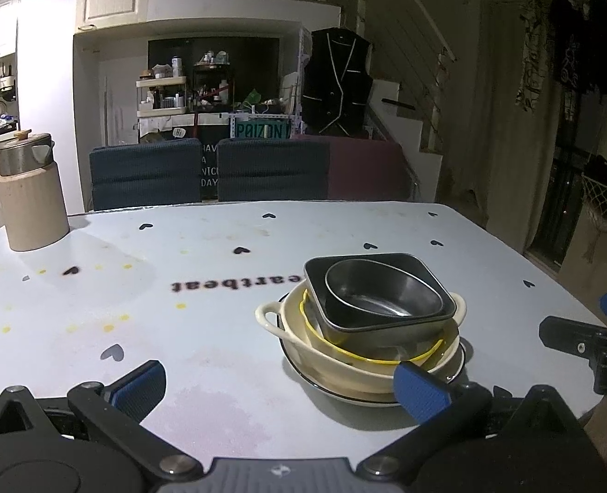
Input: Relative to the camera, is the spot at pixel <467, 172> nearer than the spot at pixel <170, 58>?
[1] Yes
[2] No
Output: 2
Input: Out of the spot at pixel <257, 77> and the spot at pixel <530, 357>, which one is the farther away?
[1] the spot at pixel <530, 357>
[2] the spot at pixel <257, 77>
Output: 2
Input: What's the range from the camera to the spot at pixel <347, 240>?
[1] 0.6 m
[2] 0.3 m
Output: 1
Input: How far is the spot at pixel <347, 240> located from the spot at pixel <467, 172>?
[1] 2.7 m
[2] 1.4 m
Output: 1
